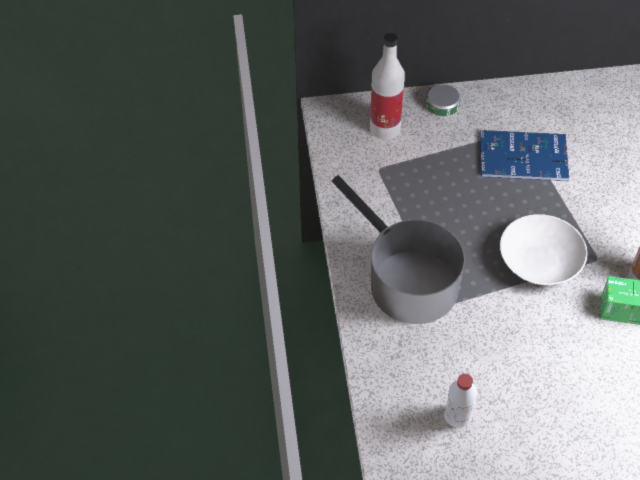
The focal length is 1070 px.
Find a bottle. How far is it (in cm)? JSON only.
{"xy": [460, 401], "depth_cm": 208.2}
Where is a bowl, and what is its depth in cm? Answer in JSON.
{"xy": [543, 249], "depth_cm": 242.2}
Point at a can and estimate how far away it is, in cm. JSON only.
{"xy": [443, 100], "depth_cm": 265.5}
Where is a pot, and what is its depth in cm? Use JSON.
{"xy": [411, 265], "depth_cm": 239.9}
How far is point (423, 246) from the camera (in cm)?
240.3
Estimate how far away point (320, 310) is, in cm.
307.0
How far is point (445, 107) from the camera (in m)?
2.643
